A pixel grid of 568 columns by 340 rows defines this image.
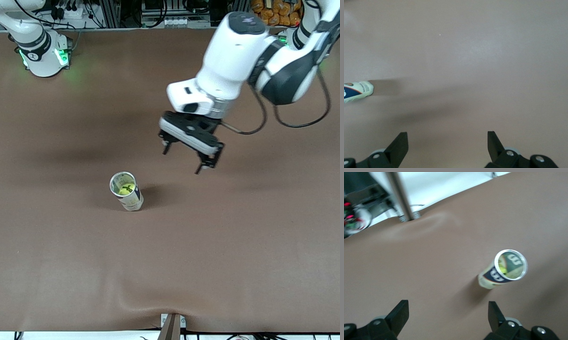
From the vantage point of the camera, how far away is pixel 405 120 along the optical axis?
2.102 feet

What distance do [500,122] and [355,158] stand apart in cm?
73.6

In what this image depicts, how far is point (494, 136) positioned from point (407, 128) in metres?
0.601

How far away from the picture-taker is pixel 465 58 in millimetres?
595

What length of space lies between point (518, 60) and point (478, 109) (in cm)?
28.0

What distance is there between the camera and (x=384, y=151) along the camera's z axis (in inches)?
4.73

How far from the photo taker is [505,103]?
61.3 centimetres

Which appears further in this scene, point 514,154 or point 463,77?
point 463,77

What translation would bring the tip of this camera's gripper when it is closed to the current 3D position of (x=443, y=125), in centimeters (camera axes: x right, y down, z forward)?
(-5.2, 13.3, 47.4)

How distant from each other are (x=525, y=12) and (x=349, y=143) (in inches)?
39.99

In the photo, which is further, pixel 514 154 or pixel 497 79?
pixel 497 79

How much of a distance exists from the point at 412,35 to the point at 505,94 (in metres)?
0.491

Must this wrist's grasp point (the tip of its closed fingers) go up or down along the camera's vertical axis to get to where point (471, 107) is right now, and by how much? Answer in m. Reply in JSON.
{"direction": "down", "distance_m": 0.046}

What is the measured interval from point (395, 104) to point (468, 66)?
0.381m

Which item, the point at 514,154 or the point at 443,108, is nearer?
the point at 514,154

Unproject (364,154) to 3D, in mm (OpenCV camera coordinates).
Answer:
(-460, 352, 671)

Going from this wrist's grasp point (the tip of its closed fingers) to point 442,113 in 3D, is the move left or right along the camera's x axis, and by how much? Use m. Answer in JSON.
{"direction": "left", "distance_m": 0.057}

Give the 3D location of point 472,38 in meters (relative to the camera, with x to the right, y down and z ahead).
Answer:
(0.068, -0.201, 0.583)

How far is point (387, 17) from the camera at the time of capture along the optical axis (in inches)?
22.99

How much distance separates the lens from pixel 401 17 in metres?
0.582

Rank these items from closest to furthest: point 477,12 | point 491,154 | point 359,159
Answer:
1. point 491,154
2. point 477,12
3. point 359,159

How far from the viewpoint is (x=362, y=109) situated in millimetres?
641

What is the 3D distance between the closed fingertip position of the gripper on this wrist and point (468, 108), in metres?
0.466

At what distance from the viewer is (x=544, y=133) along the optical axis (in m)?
0.625

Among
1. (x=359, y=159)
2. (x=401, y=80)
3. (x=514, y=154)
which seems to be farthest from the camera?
(x=359, y=159)

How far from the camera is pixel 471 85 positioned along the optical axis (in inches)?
23.96

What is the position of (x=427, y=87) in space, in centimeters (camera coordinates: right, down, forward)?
(-13.4, 1.3, 61.7)
